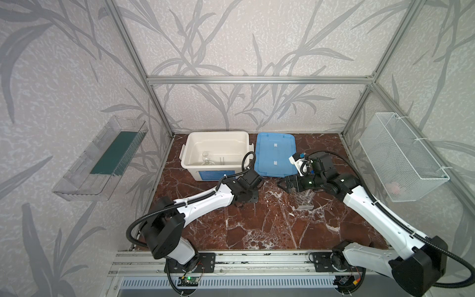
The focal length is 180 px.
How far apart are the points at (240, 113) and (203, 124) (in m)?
0.267
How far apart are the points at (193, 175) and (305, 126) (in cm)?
79.9
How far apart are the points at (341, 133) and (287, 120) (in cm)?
40.6
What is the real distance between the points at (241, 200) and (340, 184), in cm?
31.1
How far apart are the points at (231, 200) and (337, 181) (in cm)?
33.1
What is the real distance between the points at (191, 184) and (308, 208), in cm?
62.5
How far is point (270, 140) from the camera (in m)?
1.196
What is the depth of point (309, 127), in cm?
126.1
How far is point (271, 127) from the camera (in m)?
1.262
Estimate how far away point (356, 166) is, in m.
1.131
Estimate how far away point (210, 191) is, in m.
0.547
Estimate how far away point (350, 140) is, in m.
1.235
